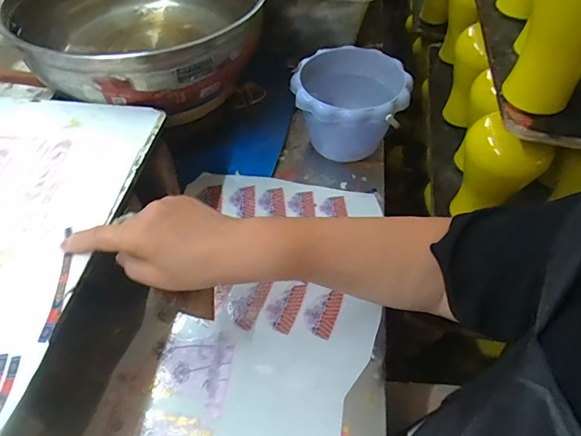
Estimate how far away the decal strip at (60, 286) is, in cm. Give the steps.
Edges: (71, 228), (43, 343)
Actual size ≈ 9.9 cm
Size in the image = √((71 − 43)² + (343 − 228)²) = 118 px
Focal length ≈ 420 px
Depth = focal length × actual size ÷ size in the image = 420 × 9.9 ÷ 118 = 35.2 cm
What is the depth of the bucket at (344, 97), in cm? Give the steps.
Edges: (289, 89), (412, 89)
Actual size ≈ 18.1 cm
Size in the image = 412 − 289 = 123 px
Depth = focal length × actual size ÷ size in the image = 420 × 18.1 ÷ 123 = 61.8 cm
